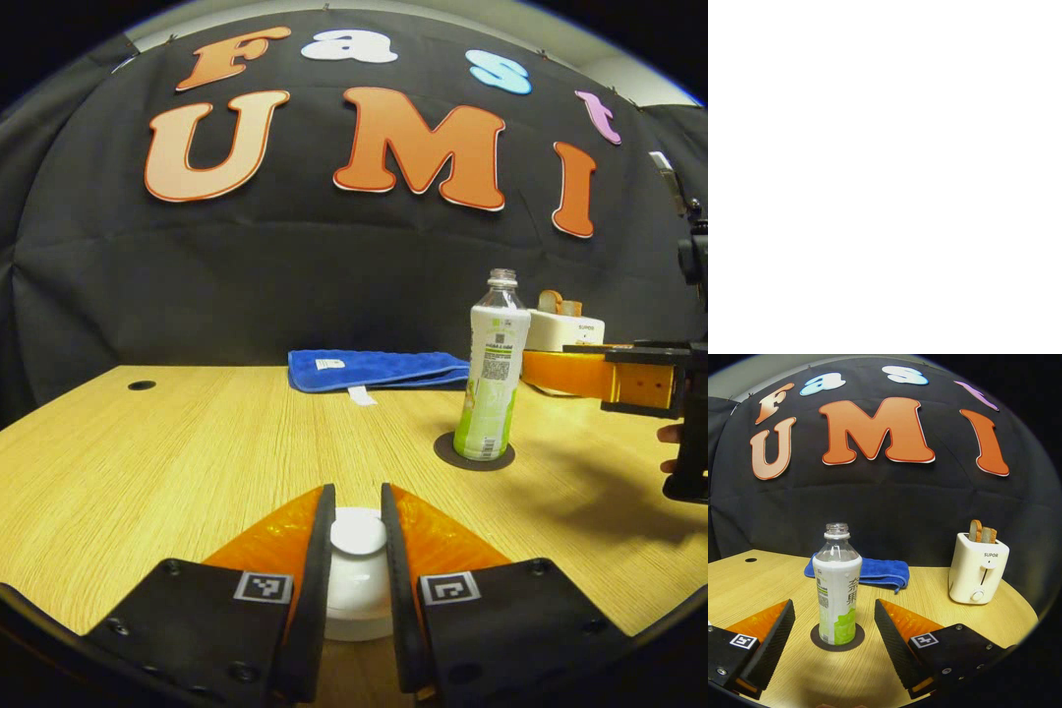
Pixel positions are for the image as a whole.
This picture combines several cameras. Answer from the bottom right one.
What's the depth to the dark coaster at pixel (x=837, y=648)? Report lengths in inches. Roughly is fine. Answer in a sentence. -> The photo places the dark coaster at pixel (x=837, y=648) at a depth of 7 inches.
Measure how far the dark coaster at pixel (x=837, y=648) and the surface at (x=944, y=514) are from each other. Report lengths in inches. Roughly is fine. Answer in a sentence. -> Measured in 3D, the distance from the dark coaster at pixel (x=837, y=648) to the surface at (x=944, y=514) is 19 inches.
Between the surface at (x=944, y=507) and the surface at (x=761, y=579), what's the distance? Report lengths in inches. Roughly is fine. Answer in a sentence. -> The surface at (x=944, y=507) and the surface at (x=761, y=579) sit about 24 inches from each other.
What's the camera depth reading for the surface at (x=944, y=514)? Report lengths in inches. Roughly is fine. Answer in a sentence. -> The camera sees the surface at (x=944, y=514) at a depth of 19 inches.
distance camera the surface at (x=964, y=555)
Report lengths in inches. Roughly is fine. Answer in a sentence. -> Judging by eye, the surface at (x=964, y=555) is 13 inches from the camera.
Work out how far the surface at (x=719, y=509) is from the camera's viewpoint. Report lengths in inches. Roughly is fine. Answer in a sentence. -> Measured from the camera, the surface at (x=719, y=509) is 19 inches away.
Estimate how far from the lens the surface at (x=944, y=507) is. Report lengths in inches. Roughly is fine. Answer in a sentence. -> The depth of the surface at (x=944, y=507) is 19 inches.
